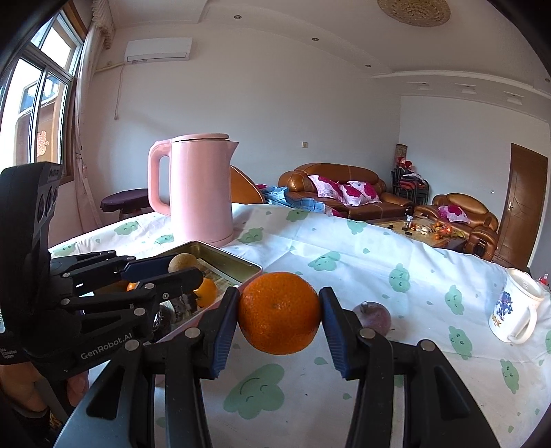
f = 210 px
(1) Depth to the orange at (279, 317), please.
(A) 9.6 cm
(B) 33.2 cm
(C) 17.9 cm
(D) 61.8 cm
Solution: A
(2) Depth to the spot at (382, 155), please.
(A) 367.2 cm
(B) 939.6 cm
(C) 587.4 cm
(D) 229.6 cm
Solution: A
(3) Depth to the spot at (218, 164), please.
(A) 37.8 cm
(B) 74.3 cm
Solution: A
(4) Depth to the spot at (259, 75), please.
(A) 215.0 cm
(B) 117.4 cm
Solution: A
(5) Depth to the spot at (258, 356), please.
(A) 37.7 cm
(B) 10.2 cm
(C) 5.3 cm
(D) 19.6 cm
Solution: D
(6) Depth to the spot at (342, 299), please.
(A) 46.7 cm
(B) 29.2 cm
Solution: B
